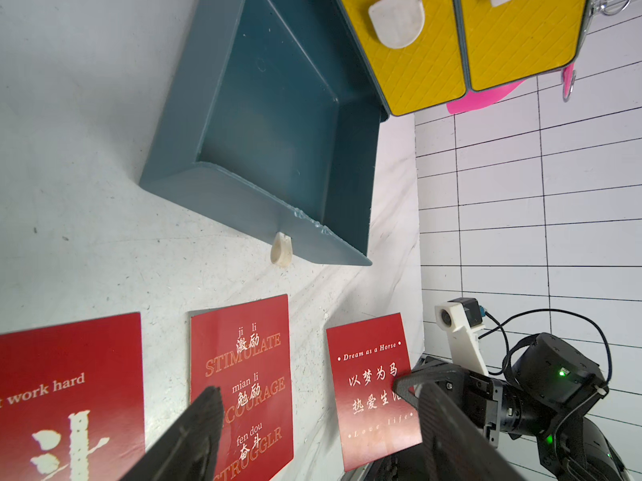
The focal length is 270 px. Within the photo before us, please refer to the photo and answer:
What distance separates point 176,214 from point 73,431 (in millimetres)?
110

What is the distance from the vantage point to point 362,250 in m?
0.266

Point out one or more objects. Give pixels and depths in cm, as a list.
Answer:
- table (41, 167): 11.5 cm

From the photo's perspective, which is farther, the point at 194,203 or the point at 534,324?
the point at 534,324

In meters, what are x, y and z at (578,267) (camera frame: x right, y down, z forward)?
(0.526, 0.053, 0.567)

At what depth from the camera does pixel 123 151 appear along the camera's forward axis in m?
0.143

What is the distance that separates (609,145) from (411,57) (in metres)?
0.585

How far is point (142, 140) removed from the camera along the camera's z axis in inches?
5.94

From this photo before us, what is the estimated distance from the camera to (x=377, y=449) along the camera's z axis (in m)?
0.304

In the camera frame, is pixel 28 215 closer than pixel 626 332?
Yes

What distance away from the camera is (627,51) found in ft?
1.739

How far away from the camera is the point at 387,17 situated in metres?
0.197

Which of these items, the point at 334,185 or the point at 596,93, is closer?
the point at 334,185

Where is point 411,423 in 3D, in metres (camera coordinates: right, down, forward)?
(0.106, 0.202, 0.320)

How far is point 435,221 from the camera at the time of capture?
2.342 ft

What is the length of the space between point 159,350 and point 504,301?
705mm

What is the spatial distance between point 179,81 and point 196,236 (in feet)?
0.289

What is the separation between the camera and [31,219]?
112 mm
